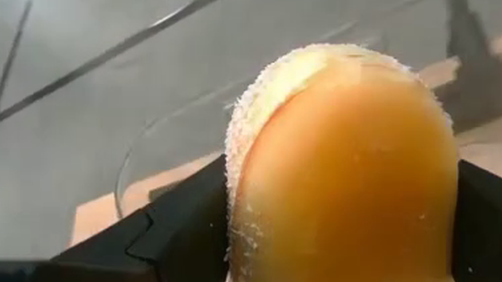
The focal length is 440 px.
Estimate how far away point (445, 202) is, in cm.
8.3
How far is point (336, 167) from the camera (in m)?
0.077
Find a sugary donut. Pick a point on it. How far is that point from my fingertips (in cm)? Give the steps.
Where the fingertips would meet: pixel (338, 168), depth ≈ 11.0 cm
Sugary donut: pixel (339, 182), depth ≈ 7.7 cm
Forward = object depth - fingertip depth = 7.7 - 11.0 = -3.3 cm
Right of the fingertips ≈ -0.3 cm
Down from the fingertips ≈ -0.3 cm
Distance = √(forward² + right² + down²) = √((-3.3)² + (-0.3)² + (-0.3)²) = 3.3 cm
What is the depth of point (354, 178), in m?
0.077
